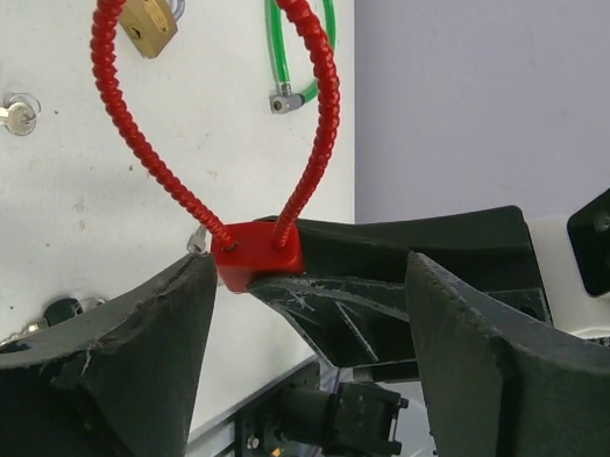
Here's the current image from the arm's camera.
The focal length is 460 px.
[request] To push the key at (18, 118) off the farther of the photo's left and right edges, which side of it do I poke, left or right?
[reply] left
[request] Is the list [the brass padlock, the key at (18, 118)] already sorted by image x from smallest to largest, with x growing rightward?
[reply] no
[request] If the red tag at (253, 259) had been mistakenly moved to exactly where the brass padlock is, which way would it need to go back in the image, right or left?
[reply] right
[request] Turn the image a quarter turn anticlockwise: which of the brass padlock or the red tag at (253, 259) is then nearer the left-hand edge?
[reply] the brass padlock
[request] Dragging both straight at the camera, does the brass padlock reach it after the red tag at (253, 259)?
[reply] yes
